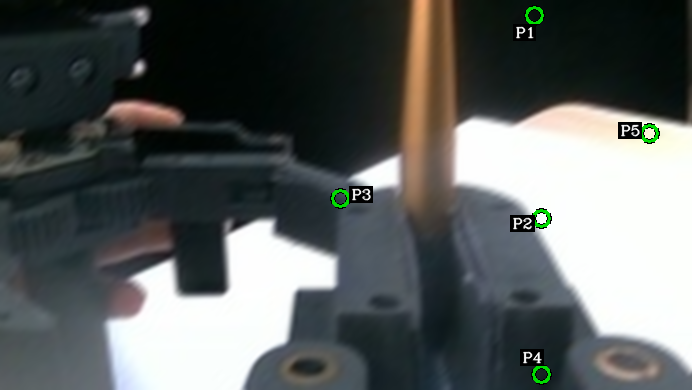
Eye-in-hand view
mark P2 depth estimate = 46.5 centimetres
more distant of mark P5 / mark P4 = Mark P5
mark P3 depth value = 22.2 centimetres
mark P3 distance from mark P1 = 143.1 centimetres
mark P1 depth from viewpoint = 154.3 centimetres
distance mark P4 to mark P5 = 55.6 centimetres
